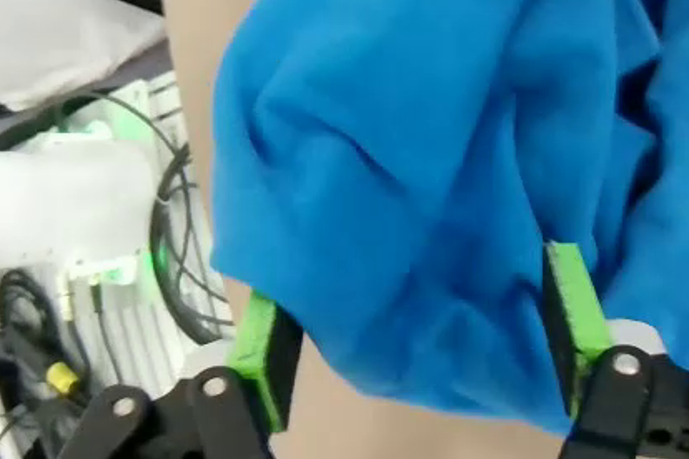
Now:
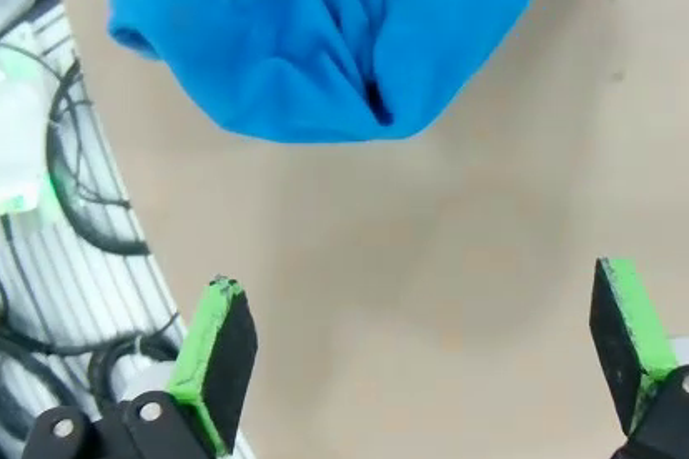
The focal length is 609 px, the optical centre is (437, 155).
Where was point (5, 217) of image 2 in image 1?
[97, 287]
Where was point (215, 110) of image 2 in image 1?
[360, 372]
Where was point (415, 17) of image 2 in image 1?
[672, 265]
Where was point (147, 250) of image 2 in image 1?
hidden
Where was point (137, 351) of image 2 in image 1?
hidden
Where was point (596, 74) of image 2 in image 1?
out of view
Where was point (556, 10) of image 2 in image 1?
out of view
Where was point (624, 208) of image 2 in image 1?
out of view
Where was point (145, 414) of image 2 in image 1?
on the gripper
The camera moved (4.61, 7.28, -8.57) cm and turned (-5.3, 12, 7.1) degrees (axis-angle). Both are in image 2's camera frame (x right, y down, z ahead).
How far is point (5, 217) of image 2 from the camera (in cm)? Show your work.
Same point in image 1: (97, 287)
Lens distortion: too large to triangulate
Estimated depth ≈ 59.6 cm
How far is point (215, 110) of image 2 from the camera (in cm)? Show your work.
Same point in image 1: (360, 372)
Lens distortion: too large to triangulate
Estimated depth ≈ 25.5 cm
